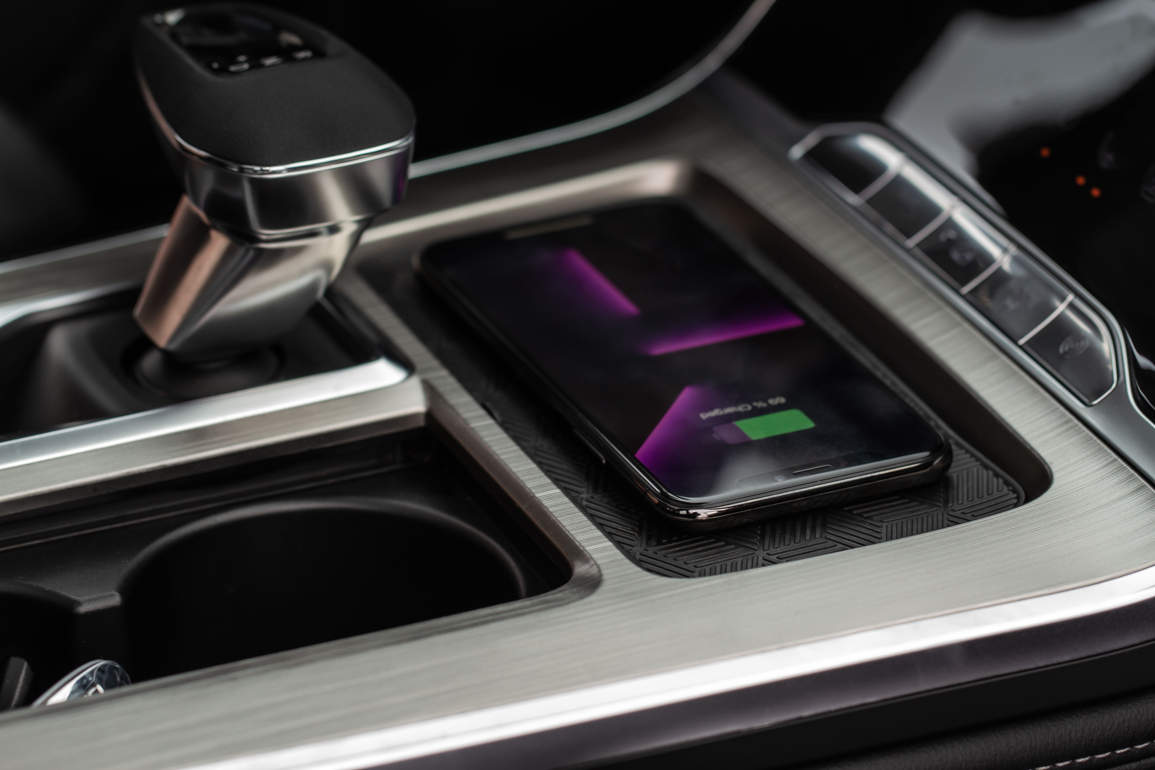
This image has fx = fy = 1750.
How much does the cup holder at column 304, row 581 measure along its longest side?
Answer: 91 millimetres
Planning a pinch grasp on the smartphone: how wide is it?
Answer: 62 millimetres
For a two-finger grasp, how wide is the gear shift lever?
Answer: 54 millimetres
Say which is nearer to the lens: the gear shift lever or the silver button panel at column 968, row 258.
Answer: the gear shift lever
